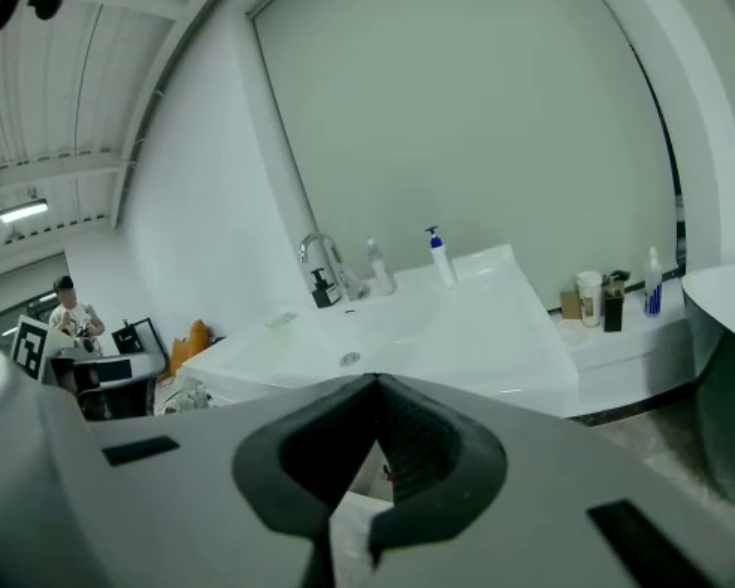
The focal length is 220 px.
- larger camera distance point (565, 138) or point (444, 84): point (444, 84)
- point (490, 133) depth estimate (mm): 595
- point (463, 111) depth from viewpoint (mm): 595
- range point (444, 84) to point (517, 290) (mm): 772
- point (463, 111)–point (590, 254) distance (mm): 712
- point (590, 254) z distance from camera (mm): 604
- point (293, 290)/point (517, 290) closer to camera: point (517, 290)
